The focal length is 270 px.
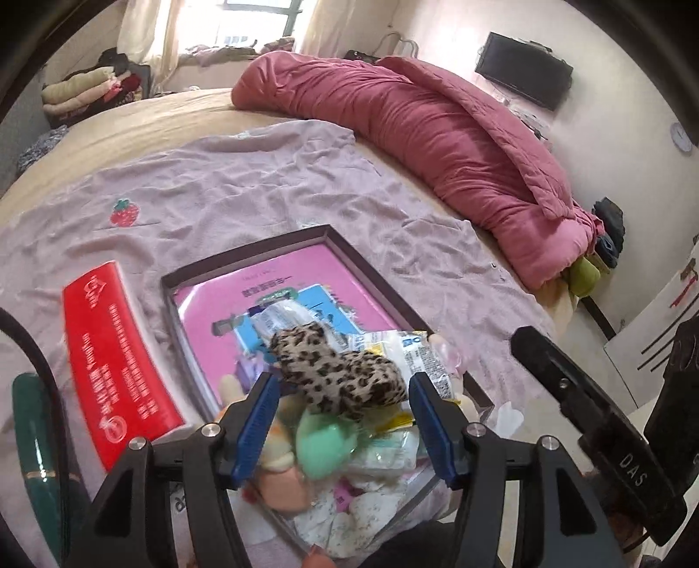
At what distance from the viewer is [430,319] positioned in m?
0.320

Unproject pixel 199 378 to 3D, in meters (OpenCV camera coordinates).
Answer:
(-0.132, 0.066, 0.209)

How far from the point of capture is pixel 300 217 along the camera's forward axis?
382 millimetres

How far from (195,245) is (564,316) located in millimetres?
731

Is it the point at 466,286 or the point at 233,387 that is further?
the point at 466,286

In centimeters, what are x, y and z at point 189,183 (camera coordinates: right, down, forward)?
(-26.9, -20.9, 37.0)

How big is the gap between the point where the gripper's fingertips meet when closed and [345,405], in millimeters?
27

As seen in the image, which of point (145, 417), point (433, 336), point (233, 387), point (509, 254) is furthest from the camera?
point (509, 254)

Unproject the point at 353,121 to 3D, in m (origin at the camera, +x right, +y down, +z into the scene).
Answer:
(0.022, -0.572, 0.696)

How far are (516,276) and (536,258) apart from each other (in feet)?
0.232

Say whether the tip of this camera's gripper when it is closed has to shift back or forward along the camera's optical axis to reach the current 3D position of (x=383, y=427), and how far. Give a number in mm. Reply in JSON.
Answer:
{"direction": "forward", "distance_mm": 49}

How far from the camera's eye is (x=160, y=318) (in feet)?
0.754

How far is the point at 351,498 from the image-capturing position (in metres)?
0.177

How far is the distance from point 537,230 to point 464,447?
0.499 meters

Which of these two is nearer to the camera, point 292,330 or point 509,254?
point 292,330

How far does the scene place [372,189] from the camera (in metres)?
0.480

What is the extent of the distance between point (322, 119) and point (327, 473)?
3.064 ft

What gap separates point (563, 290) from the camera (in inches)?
20.15

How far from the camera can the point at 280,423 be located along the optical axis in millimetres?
166

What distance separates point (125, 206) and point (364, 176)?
479mm

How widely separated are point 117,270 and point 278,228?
0.760 feet

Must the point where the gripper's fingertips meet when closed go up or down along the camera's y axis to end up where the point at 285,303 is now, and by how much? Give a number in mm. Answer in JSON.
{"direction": "up", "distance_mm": 36}

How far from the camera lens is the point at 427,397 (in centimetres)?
9.6

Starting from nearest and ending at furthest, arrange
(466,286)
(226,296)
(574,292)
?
(226,296) → (466,286) → (574,292)

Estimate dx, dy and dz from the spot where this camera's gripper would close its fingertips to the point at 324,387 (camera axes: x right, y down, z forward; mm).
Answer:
(-12, 11, 12)

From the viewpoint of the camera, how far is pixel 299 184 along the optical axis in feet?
1.451

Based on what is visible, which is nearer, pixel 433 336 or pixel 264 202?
pixel 433 336
